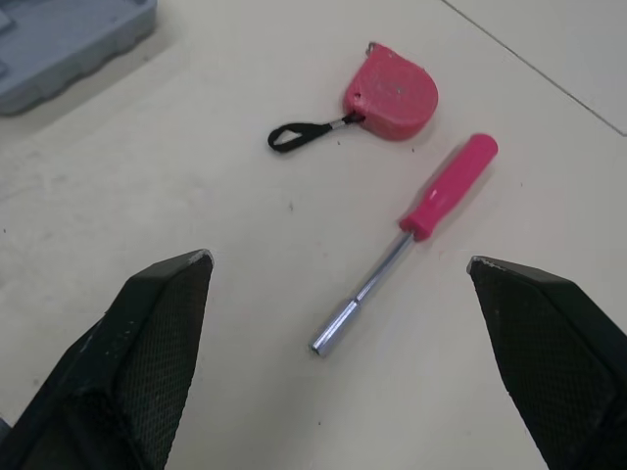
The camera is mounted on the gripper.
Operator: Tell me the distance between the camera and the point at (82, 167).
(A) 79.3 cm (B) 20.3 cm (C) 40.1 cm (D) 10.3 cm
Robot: (B)
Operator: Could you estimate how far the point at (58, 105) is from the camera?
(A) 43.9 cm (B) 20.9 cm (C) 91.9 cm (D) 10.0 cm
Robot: (B)
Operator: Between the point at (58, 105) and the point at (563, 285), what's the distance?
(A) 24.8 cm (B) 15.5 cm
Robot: (A)
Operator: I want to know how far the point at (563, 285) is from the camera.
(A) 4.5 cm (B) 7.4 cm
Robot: (B)
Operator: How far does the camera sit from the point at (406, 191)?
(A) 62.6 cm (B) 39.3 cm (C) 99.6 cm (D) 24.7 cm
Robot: (D)
